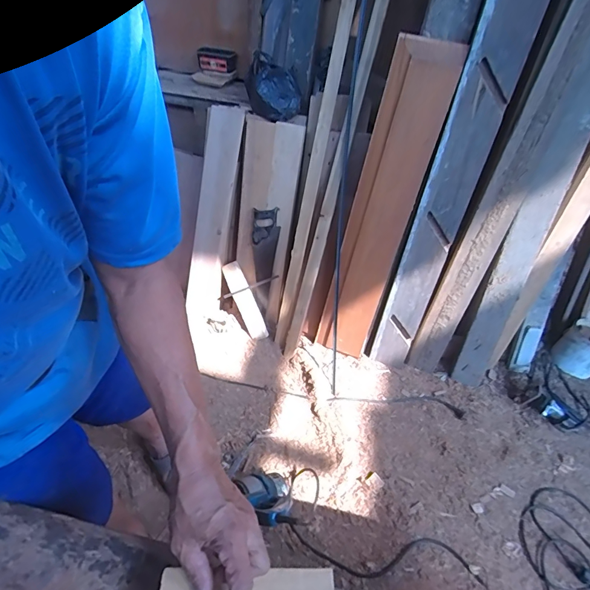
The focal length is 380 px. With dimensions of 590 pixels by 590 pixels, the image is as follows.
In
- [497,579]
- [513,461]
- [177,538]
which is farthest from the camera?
[513,461]

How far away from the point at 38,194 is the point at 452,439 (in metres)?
1.394

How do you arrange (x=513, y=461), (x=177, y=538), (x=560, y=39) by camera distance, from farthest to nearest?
(x=513, y=461)
(x=560, y=39)
(x=177, y=538)

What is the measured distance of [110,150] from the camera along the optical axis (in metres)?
0.280

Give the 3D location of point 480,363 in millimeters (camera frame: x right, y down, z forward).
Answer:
(696, 256, 1410)

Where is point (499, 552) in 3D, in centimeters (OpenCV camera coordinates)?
(57.9, 73.2, 106.5)

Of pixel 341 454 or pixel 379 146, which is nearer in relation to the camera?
pixel 379 146

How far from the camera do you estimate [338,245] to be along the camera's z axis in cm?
128.0

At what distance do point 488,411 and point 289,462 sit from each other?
0.769 meters

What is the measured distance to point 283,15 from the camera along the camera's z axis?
119.0cm

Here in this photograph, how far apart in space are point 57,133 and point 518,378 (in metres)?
1.748

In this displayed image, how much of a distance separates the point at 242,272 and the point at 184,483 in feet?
3.742

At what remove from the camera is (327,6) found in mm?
1189

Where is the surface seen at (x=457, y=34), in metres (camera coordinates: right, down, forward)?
(0.379, -0.609, 0.876)

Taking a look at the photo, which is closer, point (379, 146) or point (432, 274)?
point (379, 146)

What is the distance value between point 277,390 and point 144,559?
922 millimetres

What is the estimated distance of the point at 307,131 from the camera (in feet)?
4.078

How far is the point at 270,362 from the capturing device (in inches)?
57.09

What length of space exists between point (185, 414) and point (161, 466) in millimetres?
827

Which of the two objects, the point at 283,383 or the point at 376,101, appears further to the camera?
the point at 283,383

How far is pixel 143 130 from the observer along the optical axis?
294 mm

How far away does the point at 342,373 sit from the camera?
1.438 metres

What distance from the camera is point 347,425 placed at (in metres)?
1.294
